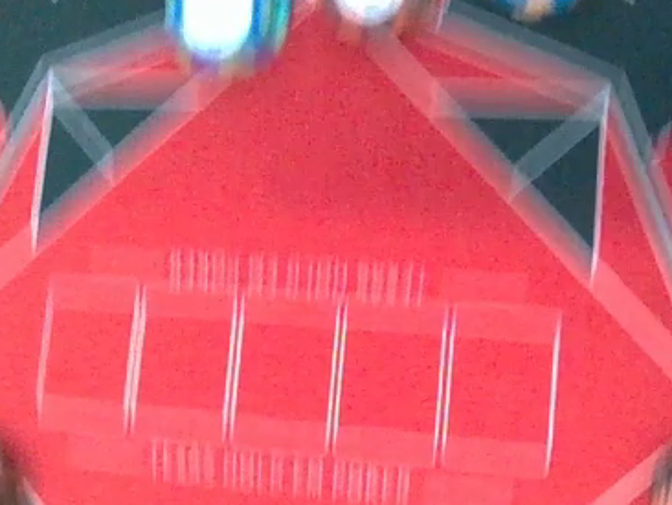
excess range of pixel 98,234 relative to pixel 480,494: 1.9 inches
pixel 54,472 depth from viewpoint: 10.3 inches
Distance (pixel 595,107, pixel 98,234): 7.2 inches
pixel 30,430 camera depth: 10.5 inches
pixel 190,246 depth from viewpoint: 10.4 inches
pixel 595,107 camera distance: 9.4 inches
